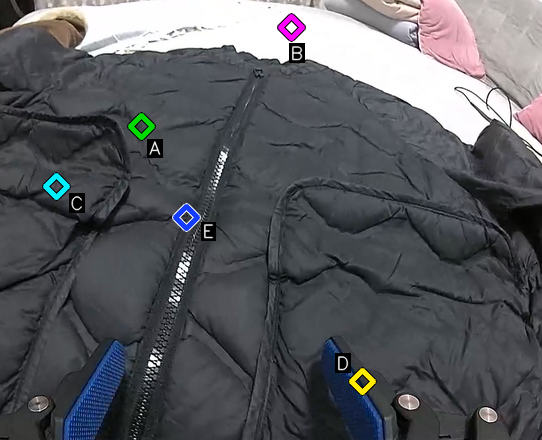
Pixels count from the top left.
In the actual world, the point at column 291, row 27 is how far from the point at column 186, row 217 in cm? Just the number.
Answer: 85.7
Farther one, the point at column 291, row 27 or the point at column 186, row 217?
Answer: point at column 291, row 27
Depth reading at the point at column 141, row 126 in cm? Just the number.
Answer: 24.4
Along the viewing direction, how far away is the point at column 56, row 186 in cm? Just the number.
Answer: 15.8
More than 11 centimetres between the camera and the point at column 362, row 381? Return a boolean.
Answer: false
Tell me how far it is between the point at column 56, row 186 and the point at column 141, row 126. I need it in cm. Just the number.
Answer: 10.7
